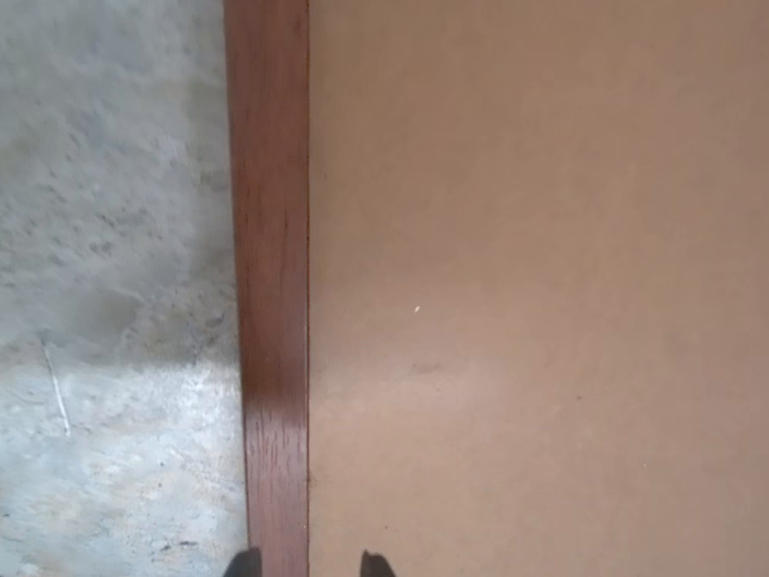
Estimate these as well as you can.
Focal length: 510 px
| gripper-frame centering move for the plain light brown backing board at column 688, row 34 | right 83 mm / up 81 mm |
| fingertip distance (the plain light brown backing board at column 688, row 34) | 130 mm |
